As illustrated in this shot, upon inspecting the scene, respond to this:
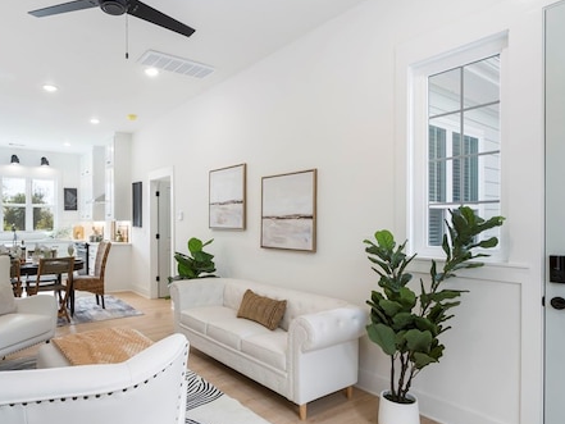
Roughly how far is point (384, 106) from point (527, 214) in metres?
1.20

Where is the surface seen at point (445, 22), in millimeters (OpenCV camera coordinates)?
(1053, -1251, 2681)

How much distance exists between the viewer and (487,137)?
260 centimetres

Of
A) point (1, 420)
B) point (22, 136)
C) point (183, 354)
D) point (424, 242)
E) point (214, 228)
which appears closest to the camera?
point (1, 420)

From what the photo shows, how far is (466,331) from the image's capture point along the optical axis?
2.52 meters

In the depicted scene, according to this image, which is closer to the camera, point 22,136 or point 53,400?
point 53,400

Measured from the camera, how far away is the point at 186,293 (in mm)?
3696

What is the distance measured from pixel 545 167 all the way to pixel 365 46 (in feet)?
5.17

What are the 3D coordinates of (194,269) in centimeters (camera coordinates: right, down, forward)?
(-105, 68, 427)

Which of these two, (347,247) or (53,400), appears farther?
(347,247)

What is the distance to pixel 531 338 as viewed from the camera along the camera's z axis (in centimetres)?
228

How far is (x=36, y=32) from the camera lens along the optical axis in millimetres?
3163

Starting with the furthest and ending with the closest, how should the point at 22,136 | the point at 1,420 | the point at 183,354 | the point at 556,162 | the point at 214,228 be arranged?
1. the point at 22,136
2. the point at 214,228
3. the point at 556,162
4. the point at 183,354
5. the point at 1,420

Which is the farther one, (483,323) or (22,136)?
(22,136)

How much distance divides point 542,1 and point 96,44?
3.44 meters

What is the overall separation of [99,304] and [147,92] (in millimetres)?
3276

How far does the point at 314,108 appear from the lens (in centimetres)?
351

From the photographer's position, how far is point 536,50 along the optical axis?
7.57 ft

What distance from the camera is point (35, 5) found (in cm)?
280

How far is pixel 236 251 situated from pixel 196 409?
208 centimetres

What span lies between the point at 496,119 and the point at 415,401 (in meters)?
1.83

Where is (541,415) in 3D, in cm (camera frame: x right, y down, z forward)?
(141, 113, 224)

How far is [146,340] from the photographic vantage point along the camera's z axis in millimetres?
2555
